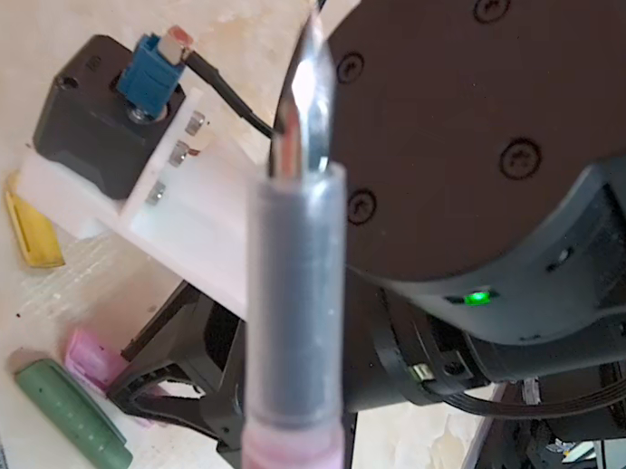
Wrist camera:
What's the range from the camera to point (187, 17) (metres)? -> Approximately 0.360 m.
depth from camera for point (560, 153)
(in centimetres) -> It's roughly 8.9 cm from the lens.
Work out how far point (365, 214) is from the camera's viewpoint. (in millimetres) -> Maybe 104 mm.
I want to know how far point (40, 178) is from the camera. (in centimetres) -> Roughly 17.4 cm from the viewpoint.
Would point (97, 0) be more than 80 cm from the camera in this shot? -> Nope.
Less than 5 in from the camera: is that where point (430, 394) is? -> Nope.
